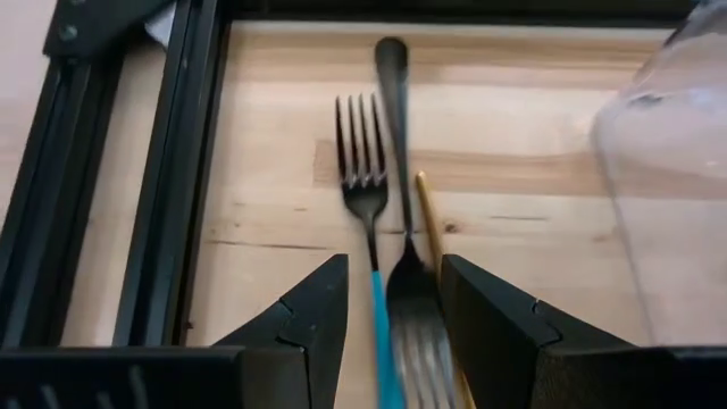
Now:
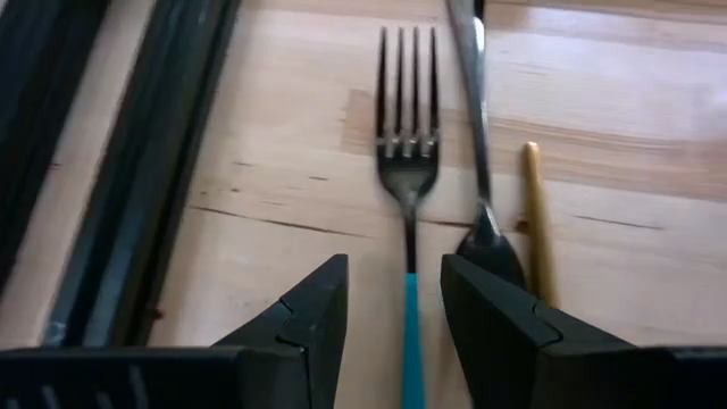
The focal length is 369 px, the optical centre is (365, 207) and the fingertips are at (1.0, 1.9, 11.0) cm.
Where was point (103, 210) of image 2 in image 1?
[144, 252]
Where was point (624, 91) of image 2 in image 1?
[512, 122]
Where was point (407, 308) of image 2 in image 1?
[375, 303]
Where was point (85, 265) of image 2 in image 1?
[136, 293]
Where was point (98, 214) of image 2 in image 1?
[140, 255]
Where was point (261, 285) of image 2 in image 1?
[264, 297]
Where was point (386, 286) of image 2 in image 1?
[358, 288]
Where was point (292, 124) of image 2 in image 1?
[275, 170]
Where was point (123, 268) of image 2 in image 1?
[164, 293]
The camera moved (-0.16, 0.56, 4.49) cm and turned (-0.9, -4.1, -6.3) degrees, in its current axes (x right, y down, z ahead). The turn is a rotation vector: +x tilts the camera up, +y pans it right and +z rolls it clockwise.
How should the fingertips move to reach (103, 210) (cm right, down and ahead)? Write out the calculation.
Same point in image 1: (144, 252)
Lens distortion: small
With the camera's turn undone = (144, 252) rotated by (0.9, 4.1, 6.3) degrees = (176, 222)
Parallax in x = 176 - 103 = 73 px
Pixels from centre = 176 - 365 = -189 px
Depth = (focal length * move right - pixels from centre * move ahead) / parallax = (369 * (-0.16) - (-189) * 4.49) / 73 = (-59.04 - (-848.61)) / 73 = 789.57 / 73 = 10.8 cm
Right of the camera = (x - centre x) * depth / focal length = (103 - 365) * 10.8 / 369 = -7.7 cm
Down from the camera = (y - centre y) * depth / focal length = (210 - 207) * 10.8 / 369 = 0.1 cm
From the fingertips = (right, down, depth) - fingertips = (-7.7, 0.1, 10.8) - (1.0, 1.9, 11.0) = (-8.7, -1.8, -0.2) cm
Is that point where the fingertips would close? no
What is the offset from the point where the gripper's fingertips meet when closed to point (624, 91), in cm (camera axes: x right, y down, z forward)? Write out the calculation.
Same point in image 1: (512, 122)
Lens distortion: small
With the camera's turn undone = (512, 122) rotated by (0.9, 4.1, 6.3) degrees = (553, 132)
Parallax in x = 553 - 624 = -71 px
Pixels from centre = 553 - 365 = 188 px
Depth = (focal length * move right - pixels from centre * move ahead) / parallax = (369 * (-0.16) - 188 * 4.49) / (-71) = (-59.04 - 844.12) / (-71) = -903.16 / (-71) = 12.7 cm
Right of the camera = (x - centre x) * depth / focal length = (624 - 365) * 12.7 / 369 = 8.9 cm
Down from the camera = (y - centre y) * depth / focal length = (91 - 207) * 12.7 / 369 = -4.0 cm
From the fingertips = (right, down, depth) - fingertips = (8.9, -4.0, 12.7) - (1.0, 1.9, 11.0) = (7.9, -5.9, 1.7) cm
Is that point where the fingertips would close? no
